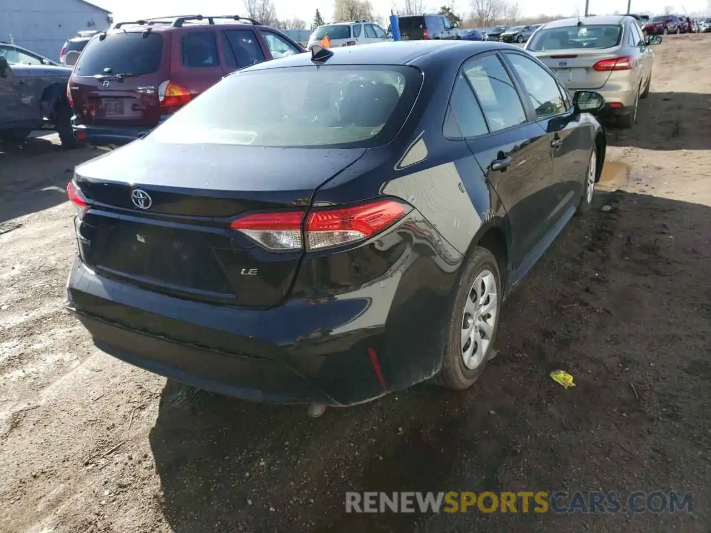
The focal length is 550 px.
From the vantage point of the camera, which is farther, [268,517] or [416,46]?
[416,46]

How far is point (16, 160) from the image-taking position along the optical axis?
9.30m

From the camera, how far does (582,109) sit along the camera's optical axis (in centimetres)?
523

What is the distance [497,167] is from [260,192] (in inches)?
55.9

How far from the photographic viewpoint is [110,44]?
7105 millimetres

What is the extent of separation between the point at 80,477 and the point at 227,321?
1105 mm

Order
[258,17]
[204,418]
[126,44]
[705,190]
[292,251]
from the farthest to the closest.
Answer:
1. [258,17]
2. [126,44]
3. [705,190]
4. [204,418]
5. [292,251]

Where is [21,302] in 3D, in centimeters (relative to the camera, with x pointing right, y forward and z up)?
(-249, 409, -27)

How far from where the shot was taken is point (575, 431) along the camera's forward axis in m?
2.58

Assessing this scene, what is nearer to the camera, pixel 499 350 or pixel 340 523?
pixel 340 523

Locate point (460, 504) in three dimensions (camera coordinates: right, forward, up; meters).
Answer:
(0.43, 2.24, -0.97)

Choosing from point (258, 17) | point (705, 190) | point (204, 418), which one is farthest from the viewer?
point (258, 17)

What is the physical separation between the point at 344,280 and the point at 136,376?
1783mm

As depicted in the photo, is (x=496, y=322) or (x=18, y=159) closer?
(x=496, y=322)

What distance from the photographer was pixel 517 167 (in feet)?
10.4

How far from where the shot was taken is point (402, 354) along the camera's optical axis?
7.34 feet

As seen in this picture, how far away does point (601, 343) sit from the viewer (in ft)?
10.7

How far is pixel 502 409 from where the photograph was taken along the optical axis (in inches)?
109

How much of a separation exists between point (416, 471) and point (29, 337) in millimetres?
2729

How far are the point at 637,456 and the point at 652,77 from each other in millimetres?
16063

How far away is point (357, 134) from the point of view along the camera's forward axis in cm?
245

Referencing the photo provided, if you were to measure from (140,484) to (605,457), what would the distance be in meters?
2.04

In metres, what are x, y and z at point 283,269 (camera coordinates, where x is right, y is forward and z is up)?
(-0.26, 2.02, -0.01)
